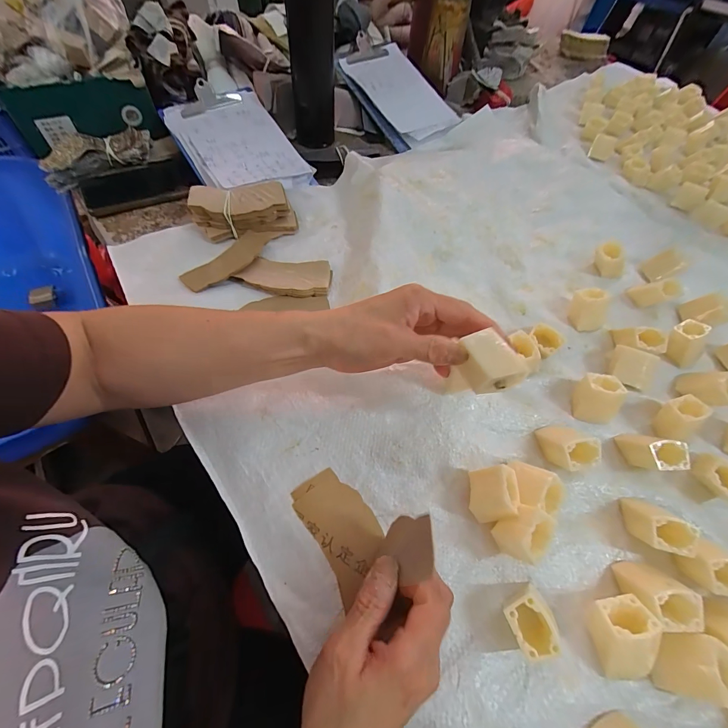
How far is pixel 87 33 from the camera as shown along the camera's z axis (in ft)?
1.531

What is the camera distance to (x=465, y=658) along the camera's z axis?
0.788ft

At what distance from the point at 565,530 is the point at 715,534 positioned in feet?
0.457

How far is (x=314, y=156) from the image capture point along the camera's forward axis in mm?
545

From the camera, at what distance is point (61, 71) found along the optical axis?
0.451 meters

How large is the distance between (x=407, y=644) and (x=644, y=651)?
175mm

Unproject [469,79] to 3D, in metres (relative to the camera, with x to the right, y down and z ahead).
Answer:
(0.206, -0.557, 0.673)

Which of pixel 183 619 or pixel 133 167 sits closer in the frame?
pixel 183 619

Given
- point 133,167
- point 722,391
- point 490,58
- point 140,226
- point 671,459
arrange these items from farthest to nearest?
point 490,58
point 133,167
point 140,226
point 722,391
point 671,459

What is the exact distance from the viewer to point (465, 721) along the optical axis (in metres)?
0.220

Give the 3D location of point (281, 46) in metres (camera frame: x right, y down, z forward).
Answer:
(-0.143, -0.550, 0.595)

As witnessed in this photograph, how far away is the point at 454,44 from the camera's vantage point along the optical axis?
0.665 metres

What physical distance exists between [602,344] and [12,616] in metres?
0.533

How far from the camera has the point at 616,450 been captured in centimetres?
33.7

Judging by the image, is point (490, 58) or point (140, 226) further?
point (490, 58)

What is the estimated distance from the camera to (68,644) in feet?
0.619

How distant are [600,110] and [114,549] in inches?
39.38

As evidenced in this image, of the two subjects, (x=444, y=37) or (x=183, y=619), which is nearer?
(x=183, y=619)

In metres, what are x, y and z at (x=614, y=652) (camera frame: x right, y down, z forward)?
(0.170, 0.196, 0.233)

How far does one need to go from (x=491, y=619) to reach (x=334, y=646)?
0.426 feet

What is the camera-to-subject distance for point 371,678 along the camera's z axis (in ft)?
0.603

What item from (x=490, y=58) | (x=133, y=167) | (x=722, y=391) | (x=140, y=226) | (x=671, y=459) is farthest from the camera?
(x=490, y=58)

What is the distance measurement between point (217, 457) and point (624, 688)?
34.6 cm
